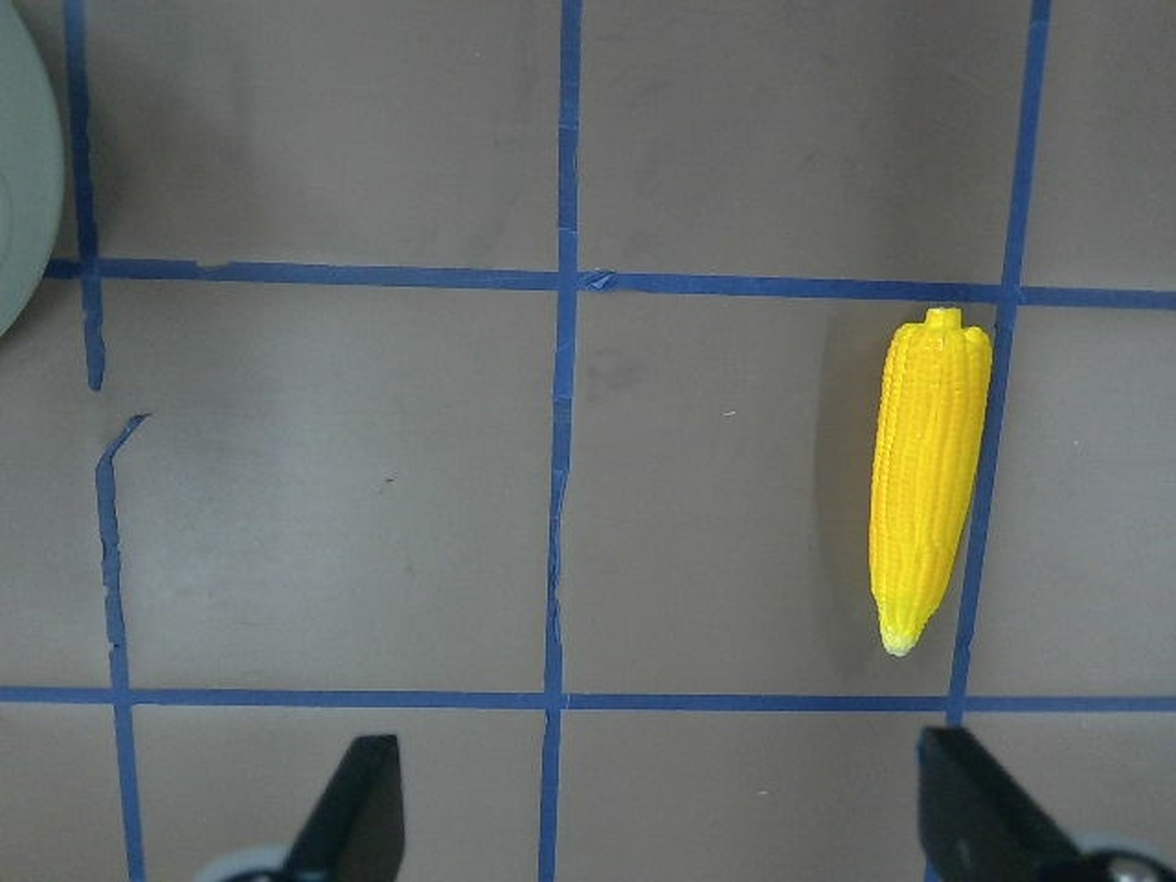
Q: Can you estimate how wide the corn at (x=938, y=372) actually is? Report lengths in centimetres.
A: ~4.7 centimetres
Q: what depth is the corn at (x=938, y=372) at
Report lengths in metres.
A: ~0.415 metres
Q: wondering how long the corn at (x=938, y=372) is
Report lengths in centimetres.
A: ~18.8 centimetres
